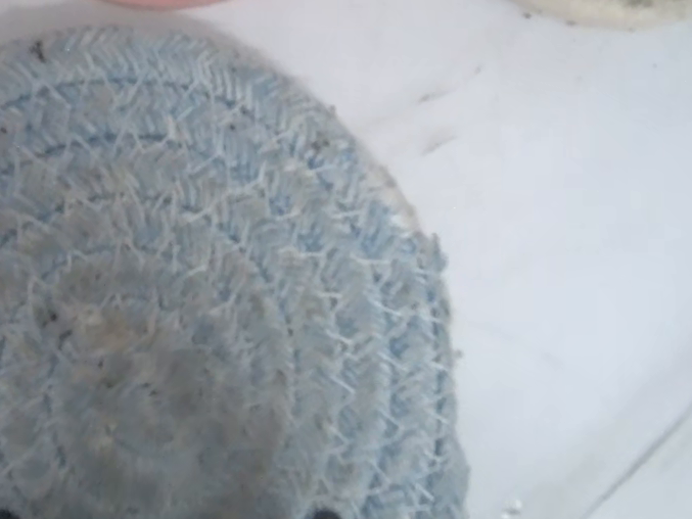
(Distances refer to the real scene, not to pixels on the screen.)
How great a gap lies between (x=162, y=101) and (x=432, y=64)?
0.166 ft

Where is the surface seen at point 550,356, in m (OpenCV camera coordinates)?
(0.033, 0.015, 0.138)

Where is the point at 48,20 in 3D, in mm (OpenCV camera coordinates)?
(-44, -34, 94)

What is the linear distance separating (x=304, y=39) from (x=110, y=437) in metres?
0.07

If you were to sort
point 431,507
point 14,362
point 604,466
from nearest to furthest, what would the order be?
point 14,362, point 431,507, point 604,466

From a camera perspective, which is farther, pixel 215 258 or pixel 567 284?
pixel 567 284

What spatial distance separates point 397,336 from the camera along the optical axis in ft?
0.39

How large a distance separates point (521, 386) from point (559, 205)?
0.03m

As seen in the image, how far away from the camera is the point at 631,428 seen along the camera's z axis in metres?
0.15

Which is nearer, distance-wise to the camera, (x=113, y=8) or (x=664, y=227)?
(x=113, y=8)

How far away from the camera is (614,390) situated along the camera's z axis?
0.14 meters

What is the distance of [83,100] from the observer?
93 millimetres

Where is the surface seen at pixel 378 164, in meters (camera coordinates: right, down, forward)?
(0.004, -0.015, 0.121)

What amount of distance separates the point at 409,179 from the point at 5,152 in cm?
6.7

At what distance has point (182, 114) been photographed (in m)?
0.10

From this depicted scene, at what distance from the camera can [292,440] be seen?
112mm

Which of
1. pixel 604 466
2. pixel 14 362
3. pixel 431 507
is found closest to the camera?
pixel 14 362

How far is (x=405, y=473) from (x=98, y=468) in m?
0.05

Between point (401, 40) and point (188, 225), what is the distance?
1.95 inches

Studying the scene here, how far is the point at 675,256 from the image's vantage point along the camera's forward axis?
5.88 inches

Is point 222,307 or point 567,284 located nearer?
point 222,307

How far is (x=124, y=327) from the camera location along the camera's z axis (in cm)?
9.8

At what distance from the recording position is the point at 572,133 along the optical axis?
5.46 inches
